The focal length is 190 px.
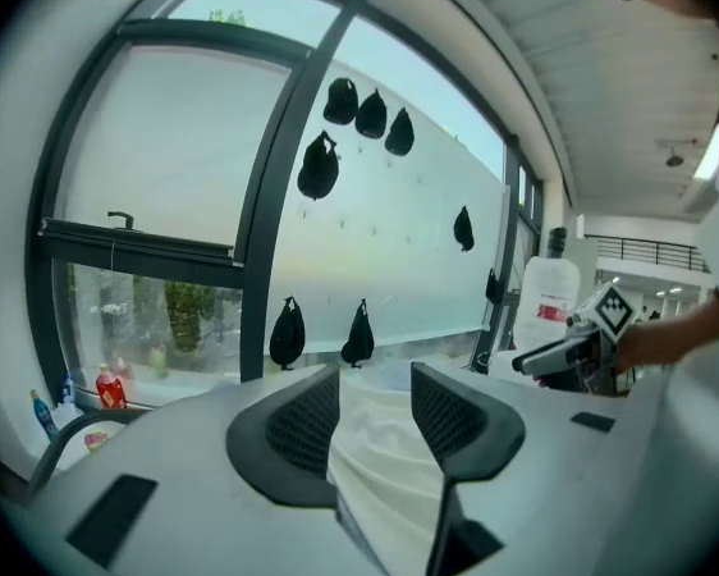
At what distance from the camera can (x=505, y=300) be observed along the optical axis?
150.5 centimetres

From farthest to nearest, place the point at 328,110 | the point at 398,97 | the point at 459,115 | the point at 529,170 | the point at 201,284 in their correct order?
the point at 529,170 > the point at 459,115 > the point at 398,97 > the point at 328,110 > the point at 201,284

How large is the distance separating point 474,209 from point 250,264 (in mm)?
1298

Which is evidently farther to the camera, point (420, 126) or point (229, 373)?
point (420, 126)

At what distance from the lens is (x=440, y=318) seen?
1133 millimetres

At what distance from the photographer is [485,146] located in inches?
42.12

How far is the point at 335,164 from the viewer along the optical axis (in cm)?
63.4

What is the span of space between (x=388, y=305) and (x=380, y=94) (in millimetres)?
1012

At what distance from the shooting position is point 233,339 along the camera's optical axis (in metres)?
0.61

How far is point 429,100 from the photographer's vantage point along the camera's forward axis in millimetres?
760

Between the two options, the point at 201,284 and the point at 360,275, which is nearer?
the point at 201,284

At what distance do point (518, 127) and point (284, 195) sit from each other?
6.609 ft

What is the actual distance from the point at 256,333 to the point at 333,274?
34.9 cm

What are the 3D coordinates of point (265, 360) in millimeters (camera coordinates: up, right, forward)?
(-279, -360, 687)

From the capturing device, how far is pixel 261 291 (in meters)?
0.55

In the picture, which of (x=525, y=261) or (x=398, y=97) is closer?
(x=398, y=97)

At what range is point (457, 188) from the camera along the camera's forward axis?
98.0cm

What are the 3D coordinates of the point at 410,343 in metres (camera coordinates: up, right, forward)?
(-0.323, 0.286, 1.067)

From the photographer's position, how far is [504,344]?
191.6 centimetres

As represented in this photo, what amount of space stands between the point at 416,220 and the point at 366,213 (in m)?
0.28

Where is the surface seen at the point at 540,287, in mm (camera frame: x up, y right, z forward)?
(-11, 753, 616)

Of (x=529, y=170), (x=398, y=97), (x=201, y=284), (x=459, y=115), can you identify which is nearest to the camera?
(x=201, y=284)

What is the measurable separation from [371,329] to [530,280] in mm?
760
